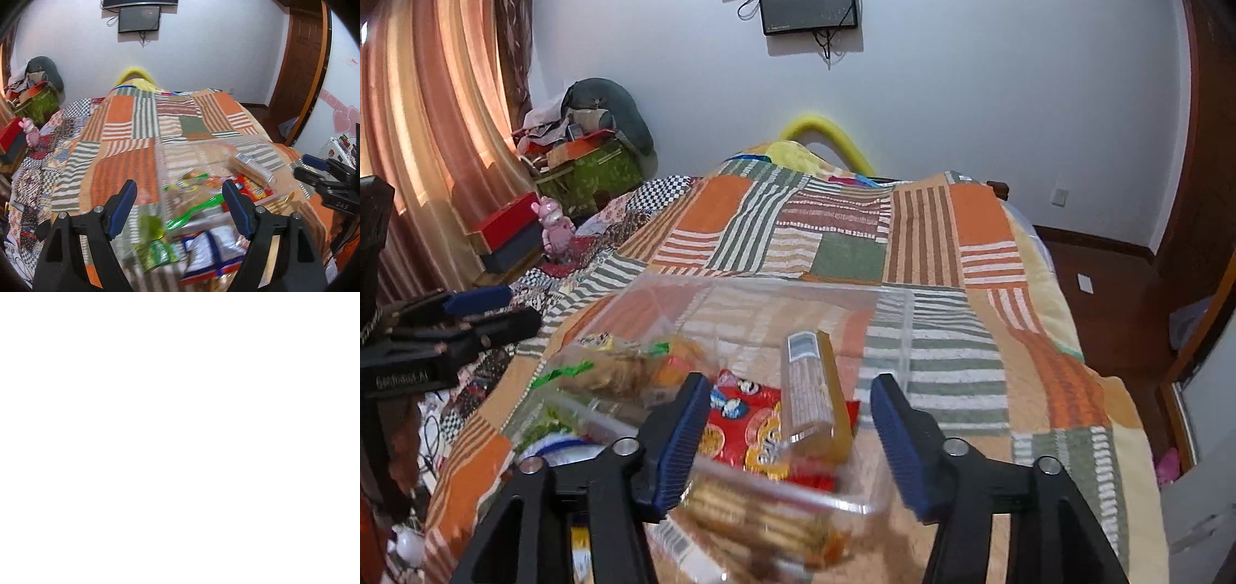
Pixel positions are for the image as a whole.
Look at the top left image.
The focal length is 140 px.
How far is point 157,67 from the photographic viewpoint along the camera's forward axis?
1.307m

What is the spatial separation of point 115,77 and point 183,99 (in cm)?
99.6

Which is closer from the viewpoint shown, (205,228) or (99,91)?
(205,228)

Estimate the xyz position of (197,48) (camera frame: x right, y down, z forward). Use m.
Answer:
(0.183, -1.076, 1.247)

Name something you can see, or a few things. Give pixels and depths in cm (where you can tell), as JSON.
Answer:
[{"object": "wooden door", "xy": [301, 56]}, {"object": "biscuit pack", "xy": [249, 166], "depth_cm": 25.4}, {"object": "blue-white chip bag", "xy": [209, 247], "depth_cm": 13.2}, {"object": "green packet", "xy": [157, 249], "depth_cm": 16.6}]

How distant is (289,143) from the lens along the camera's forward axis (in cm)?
113.8

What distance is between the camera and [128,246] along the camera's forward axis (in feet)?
0.577

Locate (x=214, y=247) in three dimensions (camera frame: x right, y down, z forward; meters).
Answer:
(0.041, 0.123, 0.131)

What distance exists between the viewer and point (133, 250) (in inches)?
6.81

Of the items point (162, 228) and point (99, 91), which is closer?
point (162, 228)

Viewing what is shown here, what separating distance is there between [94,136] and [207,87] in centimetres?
153.6

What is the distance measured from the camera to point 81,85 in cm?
114.0

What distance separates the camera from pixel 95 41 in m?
0.884

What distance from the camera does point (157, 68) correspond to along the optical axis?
51.74 inches

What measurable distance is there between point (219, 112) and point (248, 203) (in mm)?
608

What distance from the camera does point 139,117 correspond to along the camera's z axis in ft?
1.780

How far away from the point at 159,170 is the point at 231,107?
0.513 metres

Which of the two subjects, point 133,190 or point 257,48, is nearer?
point 133,190
